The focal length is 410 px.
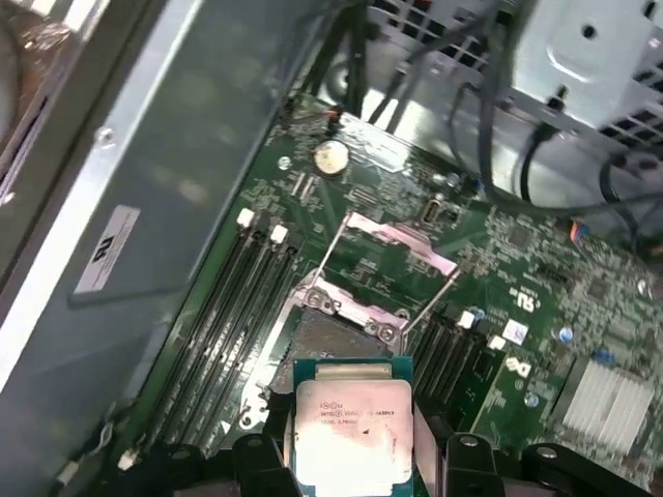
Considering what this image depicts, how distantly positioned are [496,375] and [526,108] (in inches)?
5.17

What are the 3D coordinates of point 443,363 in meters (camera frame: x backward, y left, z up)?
(-0.243, -0.068, -0.065)

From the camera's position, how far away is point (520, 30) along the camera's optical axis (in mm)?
171

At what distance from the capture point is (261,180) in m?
0.244

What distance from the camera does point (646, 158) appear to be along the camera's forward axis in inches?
10.24

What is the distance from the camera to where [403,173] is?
0.812 feet

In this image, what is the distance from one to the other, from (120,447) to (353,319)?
155 millimetres

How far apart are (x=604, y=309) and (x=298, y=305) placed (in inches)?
7.36

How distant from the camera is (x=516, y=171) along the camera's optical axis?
263 mm

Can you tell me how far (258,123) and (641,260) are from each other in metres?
0.237

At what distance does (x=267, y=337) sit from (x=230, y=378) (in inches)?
1.27

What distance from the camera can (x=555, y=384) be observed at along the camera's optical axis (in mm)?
248

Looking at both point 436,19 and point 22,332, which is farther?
point 436,19

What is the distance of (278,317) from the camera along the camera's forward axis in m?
0.241

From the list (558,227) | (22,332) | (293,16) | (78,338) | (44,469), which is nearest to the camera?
(22,332)

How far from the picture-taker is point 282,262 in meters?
0.240

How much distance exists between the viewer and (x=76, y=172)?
9.3cm

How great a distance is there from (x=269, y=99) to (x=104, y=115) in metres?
0.141

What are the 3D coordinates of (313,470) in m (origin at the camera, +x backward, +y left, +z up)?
(-0.149, 0.006, -0.079)

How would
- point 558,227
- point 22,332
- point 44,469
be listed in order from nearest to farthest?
point 22,332 < point 44,469 < point 558,227

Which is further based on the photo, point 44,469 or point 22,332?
point 44,469

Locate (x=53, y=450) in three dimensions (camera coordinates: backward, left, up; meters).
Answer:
(-0.166, 0.113, -0.080)

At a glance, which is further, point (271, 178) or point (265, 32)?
point (271, 178)
